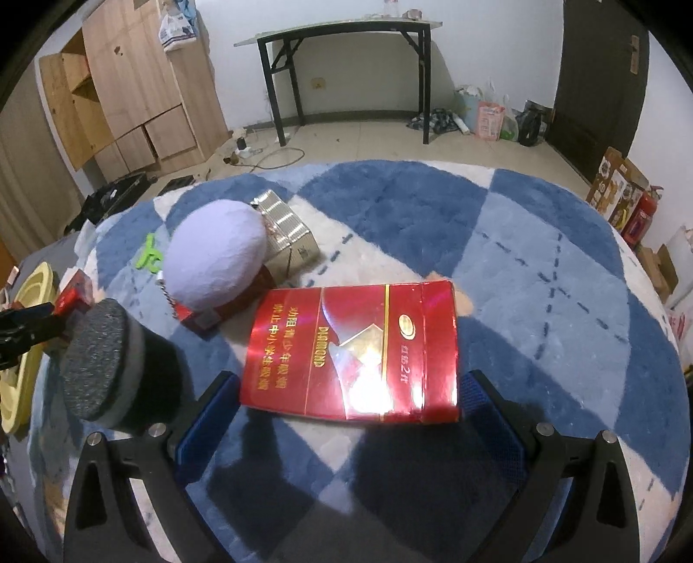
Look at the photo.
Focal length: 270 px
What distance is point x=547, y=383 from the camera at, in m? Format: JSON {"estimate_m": 0.095}
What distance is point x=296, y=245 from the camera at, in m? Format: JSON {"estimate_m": 0.132}
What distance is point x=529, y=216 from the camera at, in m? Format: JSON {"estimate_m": 0.148}
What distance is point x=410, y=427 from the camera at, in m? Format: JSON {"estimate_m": 0.100}
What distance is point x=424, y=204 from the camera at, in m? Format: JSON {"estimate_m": 0.163}
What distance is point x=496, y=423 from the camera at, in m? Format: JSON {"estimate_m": 0.073}
